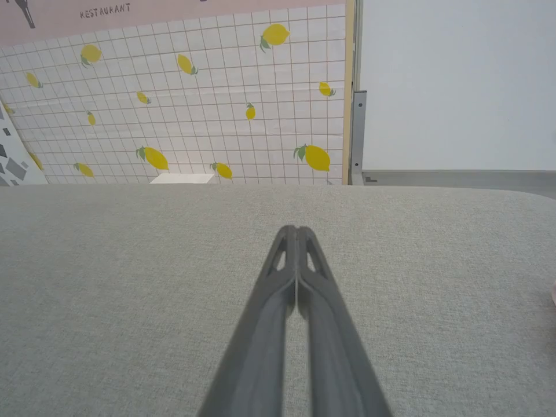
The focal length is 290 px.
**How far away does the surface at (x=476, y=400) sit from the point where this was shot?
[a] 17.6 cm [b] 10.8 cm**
[a] 17.6 cm

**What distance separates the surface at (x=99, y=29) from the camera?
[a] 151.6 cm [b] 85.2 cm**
[b] 85.2 cm

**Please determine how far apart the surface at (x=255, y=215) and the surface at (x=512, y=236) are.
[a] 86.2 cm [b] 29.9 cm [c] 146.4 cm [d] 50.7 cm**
[b] 29.9 cm

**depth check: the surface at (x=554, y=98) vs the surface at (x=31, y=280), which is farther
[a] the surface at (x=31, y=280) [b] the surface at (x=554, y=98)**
[b] the surface at (x=554, y=98)

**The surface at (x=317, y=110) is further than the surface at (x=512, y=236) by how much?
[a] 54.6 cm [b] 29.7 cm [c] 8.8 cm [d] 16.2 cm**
[a] 54.6 cm

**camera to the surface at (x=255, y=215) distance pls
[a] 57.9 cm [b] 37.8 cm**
[b] 37.8 cm

